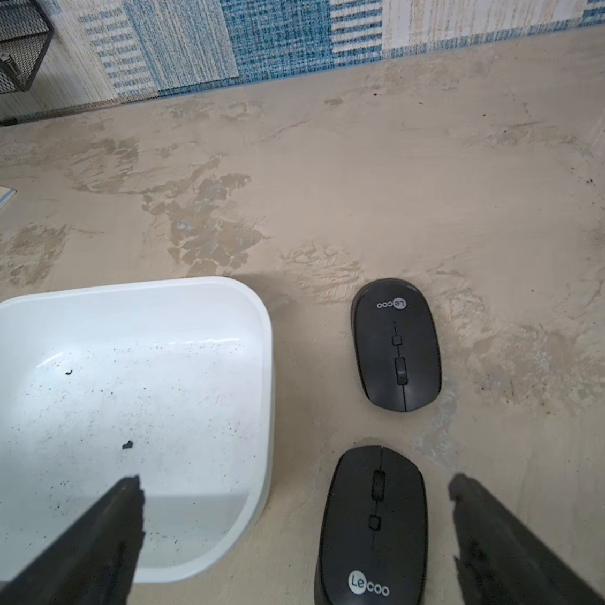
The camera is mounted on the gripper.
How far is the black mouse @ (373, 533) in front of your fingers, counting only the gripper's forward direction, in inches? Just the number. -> 2.5
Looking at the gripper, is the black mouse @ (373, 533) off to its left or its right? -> right
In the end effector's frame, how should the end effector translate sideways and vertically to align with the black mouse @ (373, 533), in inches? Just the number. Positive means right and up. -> 1.6, -4.4
